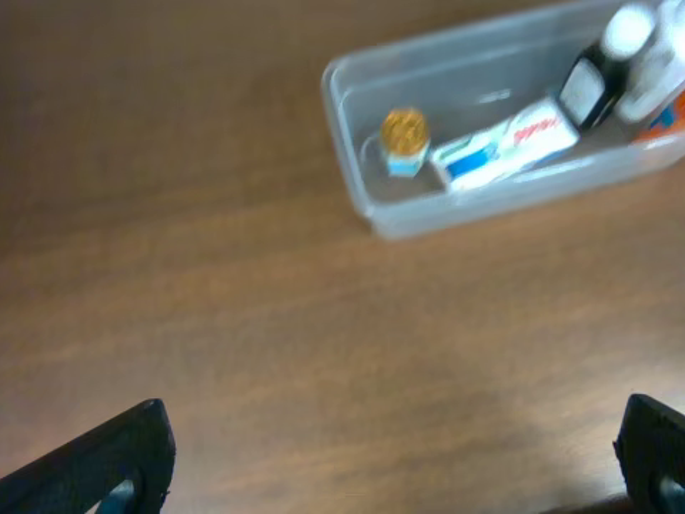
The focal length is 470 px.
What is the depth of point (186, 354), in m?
0.391
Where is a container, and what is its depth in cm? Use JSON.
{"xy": [471, 72], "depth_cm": 40.0}
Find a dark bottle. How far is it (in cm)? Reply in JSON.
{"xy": [597, 77], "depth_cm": 38.0}
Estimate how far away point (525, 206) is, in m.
0.419
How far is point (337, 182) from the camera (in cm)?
42.9
